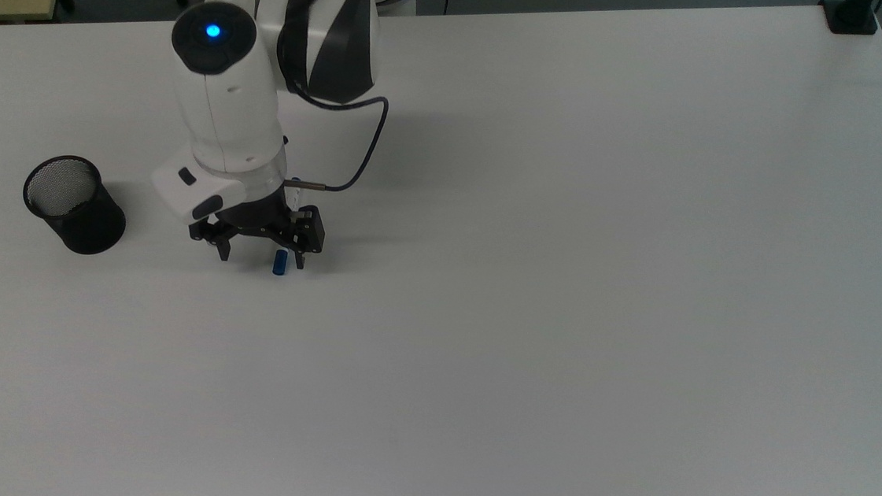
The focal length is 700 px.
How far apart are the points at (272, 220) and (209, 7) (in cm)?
23.7
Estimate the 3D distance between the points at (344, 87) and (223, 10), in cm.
13.0
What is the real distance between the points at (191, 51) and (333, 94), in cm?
14.9
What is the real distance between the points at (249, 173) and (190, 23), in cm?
14.5
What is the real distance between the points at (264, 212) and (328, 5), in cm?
21.8
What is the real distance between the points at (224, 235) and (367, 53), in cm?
27.9
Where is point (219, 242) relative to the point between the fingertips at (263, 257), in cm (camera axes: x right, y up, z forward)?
-4.1, 1.7, -4.5
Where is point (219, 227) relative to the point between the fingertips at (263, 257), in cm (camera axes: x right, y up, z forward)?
-4.2, 3.4, -4.0
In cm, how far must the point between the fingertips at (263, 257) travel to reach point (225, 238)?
7.1
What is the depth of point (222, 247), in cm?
83.3
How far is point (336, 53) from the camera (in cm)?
63.6
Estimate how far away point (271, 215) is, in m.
0.741
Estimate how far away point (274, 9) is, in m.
0.632
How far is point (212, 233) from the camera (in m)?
0.816
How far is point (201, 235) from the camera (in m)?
0.810
